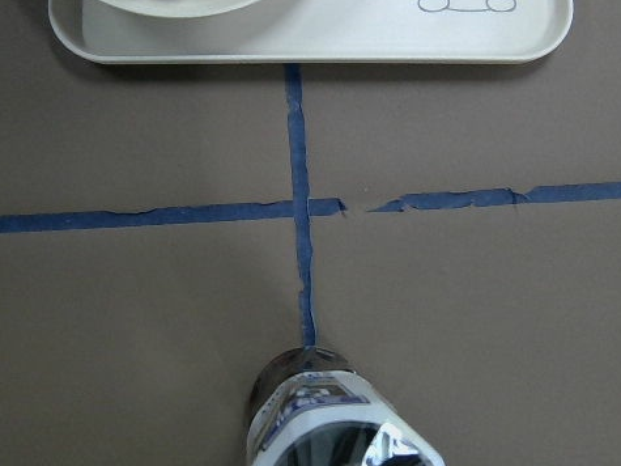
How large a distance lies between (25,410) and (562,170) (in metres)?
0.341

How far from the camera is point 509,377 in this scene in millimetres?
351

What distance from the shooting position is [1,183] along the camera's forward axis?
35.1 cm

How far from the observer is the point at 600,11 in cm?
37.4

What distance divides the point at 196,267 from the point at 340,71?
5.73 inches

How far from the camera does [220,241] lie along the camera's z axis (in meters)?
0.352

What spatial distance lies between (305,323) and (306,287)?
0.021 metres

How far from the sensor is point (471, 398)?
1.146ft

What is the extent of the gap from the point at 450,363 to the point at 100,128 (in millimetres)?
246

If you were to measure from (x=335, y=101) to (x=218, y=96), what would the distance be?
0.229 feet

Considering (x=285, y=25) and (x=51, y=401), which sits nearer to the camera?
(x=51, y=401)

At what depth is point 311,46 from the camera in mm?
362

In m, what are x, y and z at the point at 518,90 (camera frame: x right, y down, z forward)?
(0.126, -0.086, 0.367)

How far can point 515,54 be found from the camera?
1.202 ft

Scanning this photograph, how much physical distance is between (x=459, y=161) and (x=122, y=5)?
211 millimetres

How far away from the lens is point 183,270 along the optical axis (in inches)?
13.78

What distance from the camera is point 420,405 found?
34.8 cm

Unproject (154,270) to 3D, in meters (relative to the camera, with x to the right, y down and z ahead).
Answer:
(-0.090, 0.022, 0.349)

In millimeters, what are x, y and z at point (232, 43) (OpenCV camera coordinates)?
(-47, -113, 360)
